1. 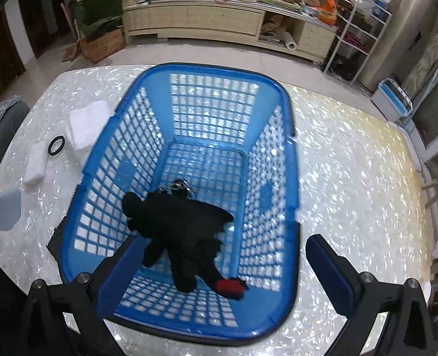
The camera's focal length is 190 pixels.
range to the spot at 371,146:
35.8 cm
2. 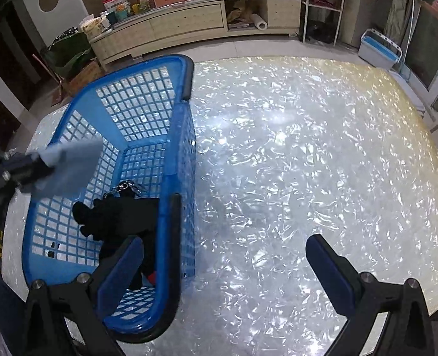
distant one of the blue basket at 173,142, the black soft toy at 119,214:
the black soft toy
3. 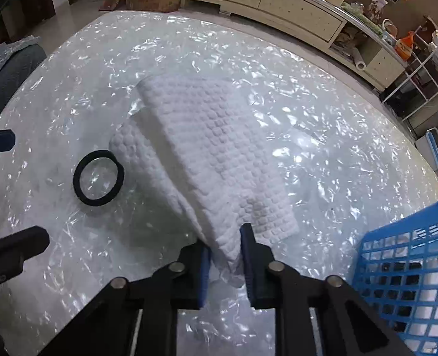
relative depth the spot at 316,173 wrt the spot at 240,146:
5.7 cm
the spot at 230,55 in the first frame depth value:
121.5 cm
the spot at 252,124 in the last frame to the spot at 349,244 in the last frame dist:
14.9 cm
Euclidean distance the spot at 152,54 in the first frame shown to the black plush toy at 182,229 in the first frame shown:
148.0 cm
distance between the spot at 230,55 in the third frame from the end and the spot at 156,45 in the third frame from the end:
62.5 cm
